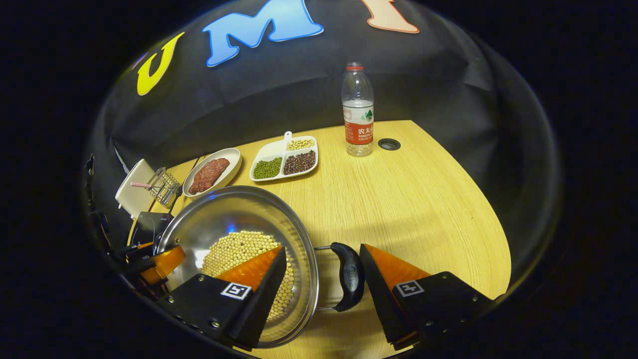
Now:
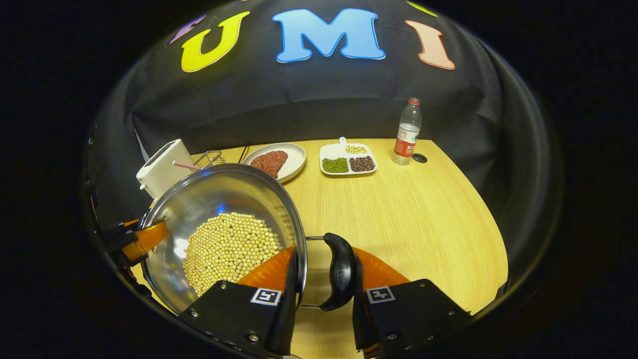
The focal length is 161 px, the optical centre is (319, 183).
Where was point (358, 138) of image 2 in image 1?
[312, 129]
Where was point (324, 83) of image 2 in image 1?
[255, 74]
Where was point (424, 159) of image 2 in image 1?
[397, 145]
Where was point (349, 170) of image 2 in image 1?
[279, 173]
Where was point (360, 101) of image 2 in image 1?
[301, 85]
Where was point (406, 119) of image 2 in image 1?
[349, 93]
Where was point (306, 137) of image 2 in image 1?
[255, 138]
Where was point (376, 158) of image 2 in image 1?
[323, 151]
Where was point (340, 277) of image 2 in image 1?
on the gripper
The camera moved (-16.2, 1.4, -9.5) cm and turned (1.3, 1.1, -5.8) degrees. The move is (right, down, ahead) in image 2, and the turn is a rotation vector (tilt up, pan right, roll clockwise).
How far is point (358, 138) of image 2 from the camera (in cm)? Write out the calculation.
Match in image 1: (312, 129)
Lens distortion: too large to triangulate
Estimated depth ≈ 57.5 cm
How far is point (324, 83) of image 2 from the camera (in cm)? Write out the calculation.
Match in image 1: (255, 74)
Lens distortion: too large to triangulate
Estimated depth ≈ 41.6 cm
